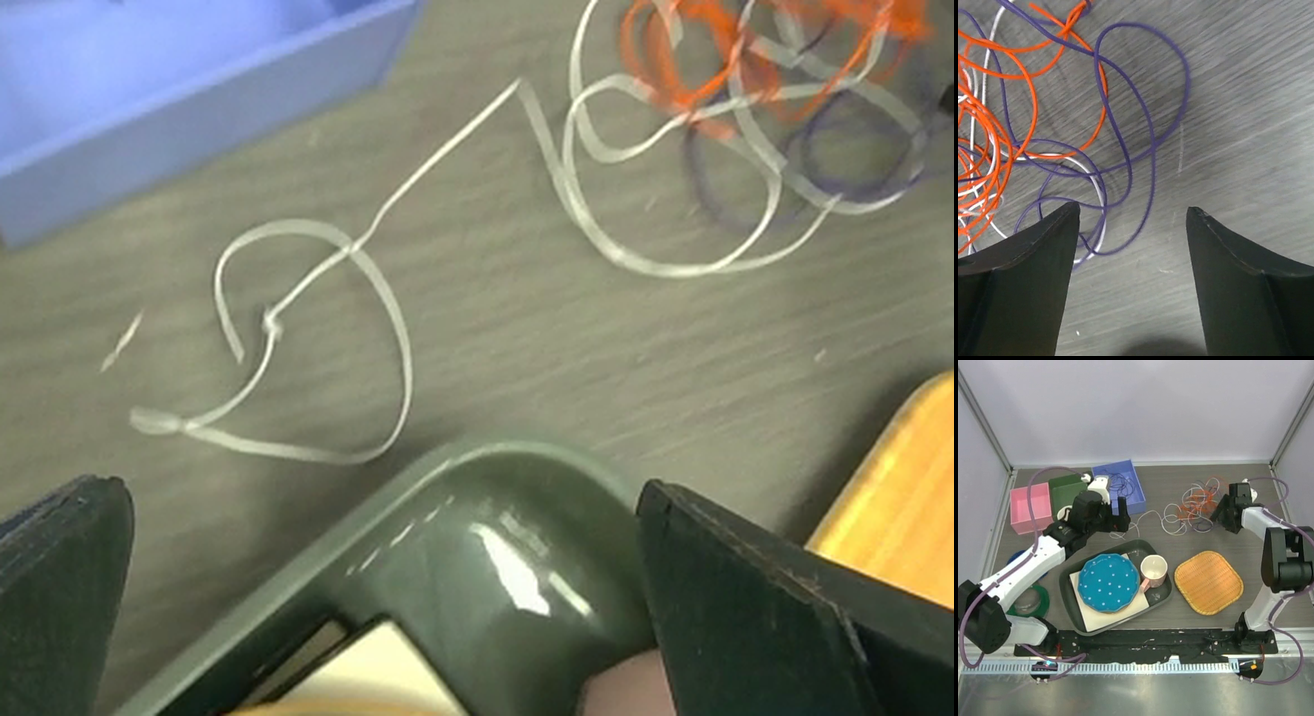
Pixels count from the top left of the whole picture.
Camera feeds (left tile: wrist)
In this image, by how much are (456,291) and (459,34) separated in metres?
0.116

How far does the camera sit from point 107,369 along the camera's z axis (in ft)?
1.035

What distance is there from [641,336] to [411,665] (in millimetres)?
178

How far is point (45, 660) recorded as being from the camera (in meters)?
0.108

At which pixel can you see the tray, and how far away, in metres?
(502, 525), 0.349 metres

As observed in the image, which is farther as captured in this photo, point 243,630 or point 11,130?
point 11,130

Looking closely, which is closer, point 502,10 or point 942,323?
point 502,10

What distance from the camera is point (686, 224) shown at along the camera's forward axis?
41.0cm

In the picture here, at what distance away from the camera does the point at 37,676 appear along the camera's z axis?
0.104 m

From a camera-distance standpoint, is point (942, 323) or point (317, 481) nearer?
point (317, 481)

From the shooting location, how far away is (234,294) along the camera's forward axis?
0.336 metres

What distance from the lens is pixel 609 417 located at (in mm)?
381

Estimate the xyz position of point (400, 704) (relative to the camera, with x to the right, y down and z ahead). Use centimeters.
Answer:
(-2.6, 11.6, 28.9)

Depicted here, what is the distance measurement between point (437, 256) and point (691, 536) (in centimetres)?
25.4

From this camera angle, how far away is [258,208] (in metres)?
0.346

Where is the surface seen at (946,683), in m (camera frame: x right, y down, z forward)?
(0.037, 0.026, 0.070)

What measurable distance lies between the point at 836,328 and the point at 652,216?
0.105m

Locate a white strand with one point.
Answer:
(323, 334)

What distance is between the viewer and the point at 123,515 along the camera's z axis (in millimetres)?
143
